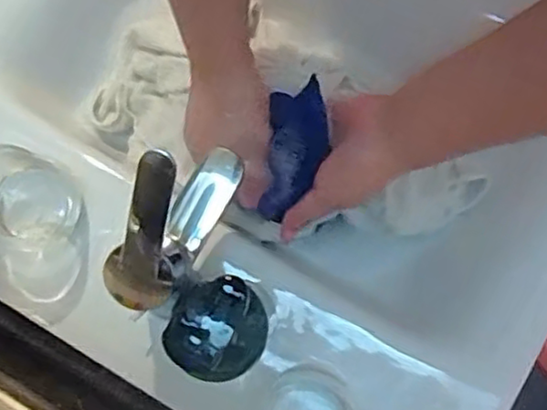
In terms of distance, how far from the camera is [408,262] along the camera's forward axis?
1.915ft

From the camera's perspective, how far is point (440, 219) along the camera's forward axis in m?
0.585

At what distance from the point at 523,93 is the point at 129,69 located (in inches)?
14.94

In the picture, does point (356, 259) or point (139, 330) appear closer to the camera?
point (139, 330)

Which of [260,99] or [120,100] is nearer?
[260,99]

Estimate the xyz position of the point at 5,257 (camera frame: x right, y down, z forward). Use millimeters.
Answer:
(-214, 40, 540)

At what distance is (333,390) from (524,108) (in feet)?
0.823

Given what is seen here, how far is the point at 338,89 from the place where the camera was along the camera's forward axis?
611mm

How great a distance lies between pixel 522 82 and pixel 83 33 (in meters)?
0.406

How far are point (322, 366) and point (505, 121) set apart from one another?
228 millimetres

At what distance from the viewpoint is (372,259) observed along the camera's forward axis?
0.605 m

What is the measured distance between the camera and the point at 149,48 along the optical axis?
0.631 meters

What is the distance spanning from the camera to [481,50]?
0.433 meters

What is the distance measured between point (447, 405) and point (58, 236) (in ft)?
1.083

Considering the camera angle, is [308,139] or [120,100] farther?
[120,100]

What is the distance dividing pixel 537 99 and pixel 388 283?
0.231 metres

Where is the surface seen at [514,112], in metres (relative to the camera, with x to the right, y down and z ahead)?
(0.158, -0.061, 0.414)

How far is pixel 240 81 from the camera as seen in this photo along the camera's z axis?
48.5cm

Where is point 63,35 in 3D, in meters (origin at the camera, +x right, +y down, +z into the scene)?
(-0.195, -0.159, 0.608)

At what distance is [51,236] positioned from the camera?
1.761 ft

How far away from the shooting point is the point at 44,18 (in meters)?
0.598
